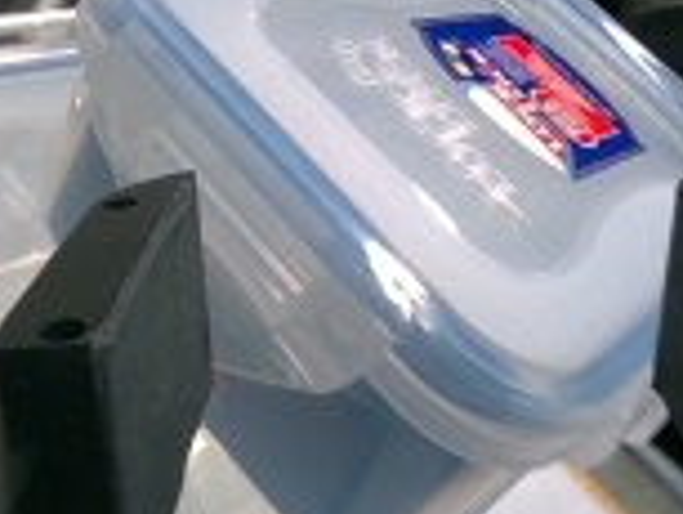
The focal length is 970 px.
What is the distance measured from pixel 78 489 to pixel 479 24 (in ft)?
0.517

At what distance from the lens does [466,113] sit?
0.184m

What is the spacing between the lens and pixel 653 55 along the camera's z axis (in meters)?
0.229

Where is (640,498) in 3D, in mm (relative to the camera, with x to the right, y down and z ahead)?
(200, 161, 637)

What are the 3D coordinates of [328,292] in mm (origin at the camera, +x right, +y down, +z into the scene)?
(-2, 5, 129)

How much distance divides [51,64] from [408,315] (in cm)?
11.2

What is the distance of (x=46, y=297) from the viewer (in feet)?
0.275

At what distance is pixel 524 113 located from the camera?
193 mm

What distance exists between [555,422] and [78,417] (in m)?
0.064

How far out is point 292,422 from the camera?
0.467 feet

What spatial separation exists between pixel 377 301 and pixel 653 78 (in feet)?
0.431

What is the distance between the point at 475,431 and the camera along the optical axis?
117mm

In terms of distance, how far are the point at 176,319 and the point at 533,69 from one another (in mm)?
132

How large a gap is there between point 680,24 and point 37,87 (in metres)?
0.145

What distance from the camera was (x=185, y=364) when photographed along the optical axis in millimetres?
103

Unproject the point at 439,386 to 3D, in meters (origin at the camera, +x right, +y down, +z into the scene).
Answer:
(0.012, 0.016, 0.118)

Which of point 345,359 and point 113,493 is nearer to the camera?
point 113,493

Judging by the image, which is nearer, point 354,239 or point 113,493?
point 113,493

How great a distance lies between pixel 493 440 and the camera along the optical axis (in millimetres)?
118

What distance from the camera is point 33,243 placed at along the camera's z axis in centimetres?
16.2
